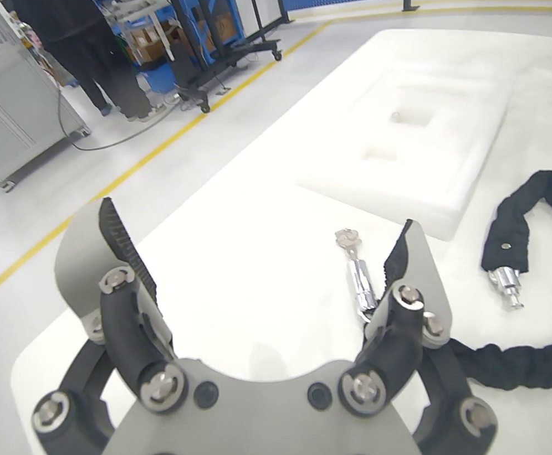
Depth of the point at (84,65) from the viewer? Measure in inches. 75.8
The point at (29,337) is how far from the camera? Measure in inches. 41.4
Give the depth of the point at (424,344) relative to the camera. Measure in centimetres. 8.2
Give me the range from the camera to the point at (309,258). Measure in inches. 11.4
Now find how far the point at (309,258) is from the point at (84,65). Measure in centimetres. 264.3
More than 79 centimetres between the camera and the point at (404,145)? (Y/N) N
